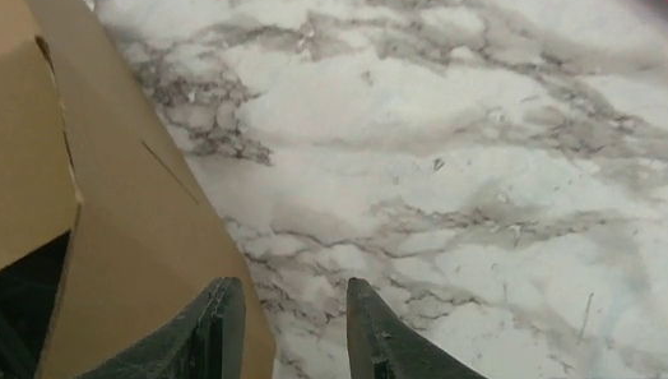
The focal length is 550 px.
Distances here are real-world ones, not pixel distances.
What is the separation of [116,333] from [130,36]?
337 mm

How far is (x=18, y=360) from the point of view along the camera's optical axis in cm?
25.5

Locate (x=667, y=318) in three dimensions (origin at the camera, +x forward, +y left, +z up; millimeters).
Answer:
(256, -154, -60)

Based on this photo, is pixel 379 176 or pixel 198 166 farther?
pixel 198 166

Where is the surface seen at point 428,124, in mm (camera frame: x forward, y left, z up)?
(335, -56, 38)

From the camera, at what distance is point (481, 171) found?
12.32 inches

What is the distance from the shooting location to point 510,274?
0.929 feet

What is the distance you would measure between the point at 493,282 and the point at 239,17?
0.883ft

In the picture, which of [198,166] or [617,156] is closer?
[617,156]

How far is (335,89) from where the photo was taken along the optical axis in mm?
365

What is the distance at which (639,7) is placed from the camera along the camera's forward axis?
33.2 cm

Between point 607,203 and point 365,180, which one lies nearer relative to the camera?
point 607,203

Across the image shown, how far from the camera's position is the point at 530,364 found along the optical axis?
26.2cm

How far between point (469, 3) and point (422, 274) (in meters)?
0.185

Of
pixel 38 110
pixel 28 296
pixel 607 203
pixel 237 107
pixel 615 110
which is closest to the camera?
pixel 38 110

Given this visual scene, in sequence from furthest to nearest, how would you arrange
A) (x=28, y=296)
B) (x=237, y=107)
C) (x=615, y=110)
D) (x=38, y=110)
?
1. (x=237, y=107)
2. (x=615, y=110)
3. (x=28, y=296)
4. (x=38, y=110)

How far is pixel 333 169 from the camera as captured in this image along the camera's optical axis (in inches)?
13.33

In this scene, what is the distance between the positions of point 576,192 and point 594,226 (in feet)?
0.068

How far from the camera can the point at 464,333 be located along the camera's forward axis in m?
0.276

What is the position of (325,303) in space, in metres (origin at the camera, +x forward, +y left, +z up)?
(0.302, 0.005, -0.063)

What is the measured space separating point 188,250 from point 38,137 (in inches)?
3.01

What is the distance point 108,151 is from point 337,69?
0.206 meters

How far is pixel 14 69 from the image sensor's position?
172mm
